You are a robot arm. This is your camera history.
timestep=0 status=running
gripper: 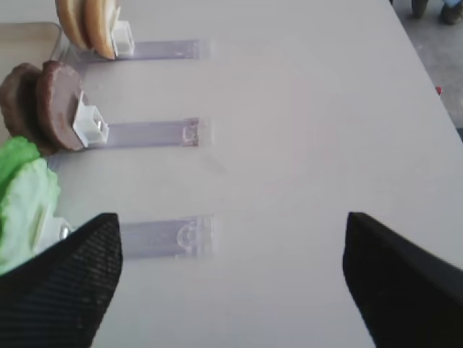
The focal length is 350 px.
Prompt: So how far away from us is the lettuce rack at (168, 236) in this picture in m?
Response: 0.330

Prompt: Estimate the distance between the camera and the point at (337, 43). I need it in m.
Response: 0.493

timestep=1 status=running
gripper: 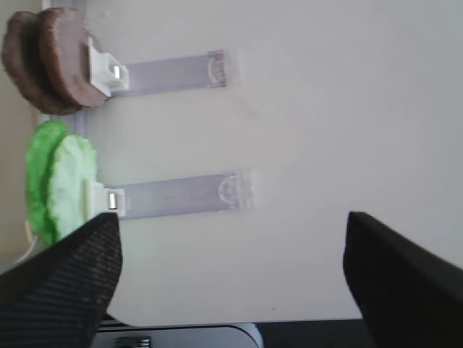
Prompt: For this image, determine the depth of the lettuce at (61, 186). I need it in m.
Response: 0.252

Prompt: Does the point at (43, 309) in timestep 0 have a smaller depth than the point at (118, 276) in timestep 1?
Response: Yes

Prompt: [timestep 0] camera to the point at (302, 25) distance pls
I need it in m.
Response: 0.518

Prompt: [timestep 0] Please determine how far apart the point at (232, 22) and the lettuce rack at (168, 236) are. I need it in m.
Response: 0.342

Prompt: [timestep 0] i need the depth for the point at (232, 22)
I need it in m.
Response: 0.524

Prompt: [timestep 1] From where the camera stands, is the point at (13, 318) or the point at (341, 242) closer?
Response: point at (13, 318)

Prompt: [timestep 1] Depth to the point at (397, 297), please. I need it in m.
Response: 0.089

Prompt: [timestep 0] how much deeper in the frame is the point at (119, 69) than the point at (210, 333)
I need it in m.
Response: 0.177

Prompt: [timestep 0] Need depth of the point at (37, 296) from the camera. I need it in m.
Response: 0.073

